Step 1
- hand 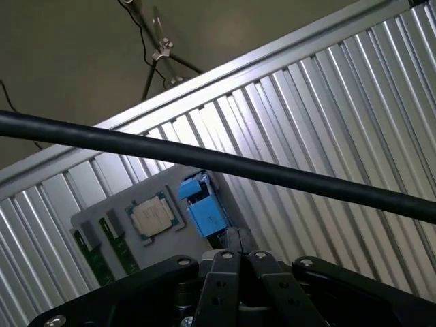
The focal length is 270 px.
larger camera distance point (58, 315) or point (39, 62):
Point (39, 62).
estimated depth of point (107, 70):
119.8cm.
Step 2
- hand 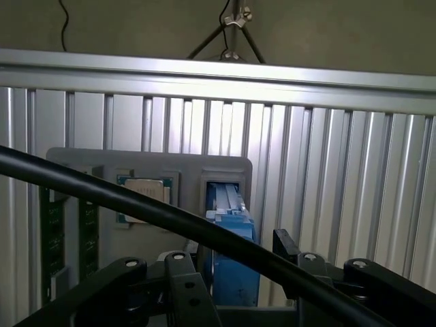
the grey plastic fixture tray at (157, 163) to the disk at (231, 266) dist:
17.4cm.
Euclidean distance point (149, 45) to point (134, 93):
94.3cm.
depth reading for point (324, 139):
26.9cm.
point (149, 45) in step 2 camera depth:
108.8cm.
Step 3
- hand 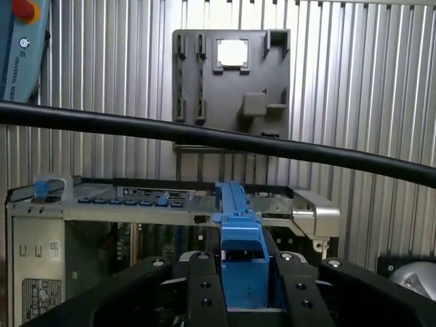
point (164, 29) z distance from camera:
47.2cm.
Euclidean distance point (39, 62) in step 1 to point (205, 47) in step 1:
76.0cm.
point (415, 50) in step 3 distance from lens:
47.2cm.
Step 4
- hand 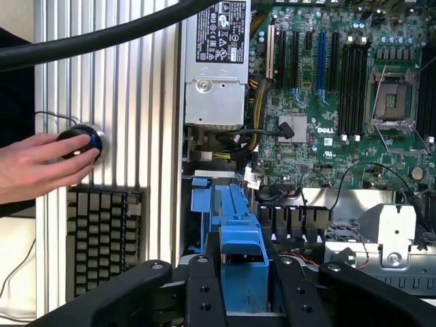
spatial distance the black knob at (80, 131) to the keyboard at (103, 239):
17.8cm.
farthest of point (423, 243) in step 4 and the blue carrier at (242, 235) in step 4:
Point (423, 243) in step 4.
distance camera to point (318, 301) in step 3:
7.9cm.
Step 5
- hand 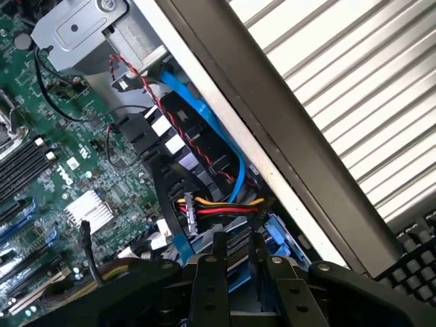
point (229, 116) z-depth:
16.9cm.
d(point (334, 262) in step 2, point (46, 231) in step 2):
28.8cm.
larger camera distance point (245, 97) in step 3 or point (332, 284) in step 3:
Point (245, 97) in step 3.
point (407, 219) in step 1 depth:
36.0cm.
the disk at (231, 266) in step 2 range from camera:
10.7cm.
